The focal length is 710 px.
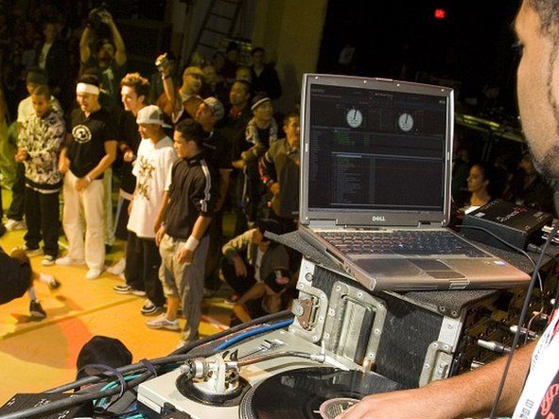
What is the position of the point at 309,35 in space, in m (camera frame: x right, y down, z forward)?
(0.44, -2.51, 10.16)

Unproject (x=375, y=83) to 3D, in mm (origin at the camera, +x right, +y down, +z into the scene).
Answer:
(255, -333, 1863)

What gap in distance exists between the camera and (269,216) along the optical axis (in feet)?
17.7

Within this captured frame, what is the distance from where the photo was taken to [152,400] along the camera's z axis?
143 centimetres

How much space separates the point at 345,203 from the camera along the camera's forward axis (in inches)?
72.7

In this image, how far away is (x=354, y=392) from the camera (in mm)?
1458

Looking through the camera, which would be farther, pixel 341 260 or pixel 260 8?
pixel 260 8

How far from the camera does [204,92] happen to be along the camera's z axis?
694 cm

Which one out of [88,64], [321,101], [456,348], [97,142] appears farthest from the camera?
[88,64]

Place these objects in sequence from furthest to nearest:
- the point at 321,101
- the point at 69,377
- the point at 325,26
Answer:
the point at 325,26
the point at 69,377
the point at 321,101

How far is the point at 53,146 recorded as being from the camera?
571 centimetres

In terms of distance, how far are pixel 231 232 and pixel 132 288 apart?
1.79 m

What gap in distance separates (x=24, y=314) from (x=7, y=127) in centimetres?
302

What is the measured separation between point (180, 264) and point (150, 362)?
310 cm

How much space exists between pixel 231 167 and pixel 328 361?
4.68 meters

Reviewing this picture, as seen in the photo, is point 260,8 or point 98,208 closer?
point 98,208

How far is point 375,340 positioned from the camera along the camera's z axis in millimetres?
1630

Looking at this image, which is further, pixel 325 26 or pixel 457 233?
pixel 325 26

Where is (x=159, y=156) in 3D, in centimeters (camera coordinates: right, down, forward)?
(-84, -37, 500)

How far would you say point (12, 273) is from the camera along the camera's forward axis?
15.0 feet

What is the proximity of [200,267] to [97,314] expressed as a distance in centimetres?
91

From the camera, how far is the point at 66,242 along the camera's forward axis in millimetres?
6366

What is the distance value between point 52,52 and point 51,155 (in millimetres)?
3499
